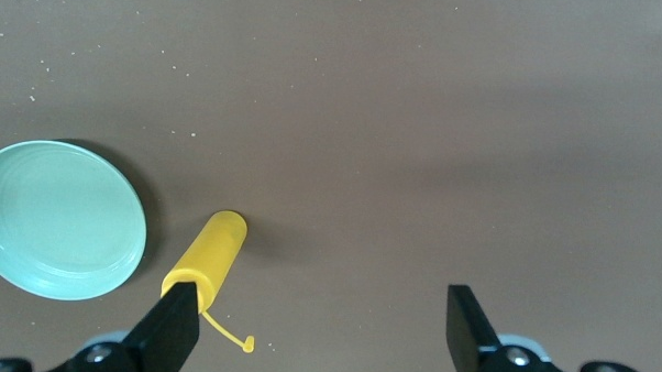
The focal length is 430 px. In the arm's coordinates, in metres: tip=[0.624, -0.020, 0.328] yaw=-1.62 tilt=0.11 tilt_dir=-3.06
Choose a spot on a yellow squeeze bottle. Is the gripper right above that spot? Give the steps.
Yellow squeeze bottle: pixel (206, 261)
Where the gripper would land: (337, 127)
Gap right in the picture: about -0.125 m
Gap up in the picture: about -0.105 m
Picture right, in the arm's axes = (cos(yaw), sin(yaw)) = (cos(-1.62), sin(-1.62)) = (-0.049, -0.999)
Picture up, in the arm's axes = (-sin(yaw), cos(yaw)) = (0.999, -0.049)
Move = gap right * picture right + gap up * picture up = -0.125 * (-0.049, -0.999) + (-0.105) * (0.999, -0.049) = (-0.099, 0.130) m
Target = tip + move = (0.624, -0.020) + (-0.099, 0.130) = (0.525, 0.110) m
Distance to move = sqrt((-0.099)^2 + 0.130^2) = 0.163 m
Lined up (within 0.02 m)? 0.163 >= 0.02, so no
